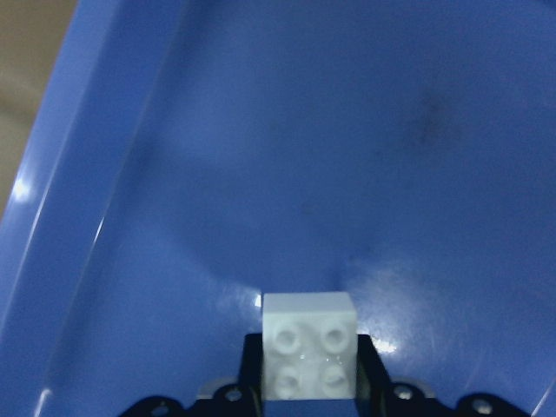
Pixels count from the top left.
| the surface at [363, 120] camera depth | 16.7 centimeters |
| the surface at [50, 60] z distance from camera | 17.1 centimeters |
| depth reading for the surface at [275, 212] | 17.6 centimeters |
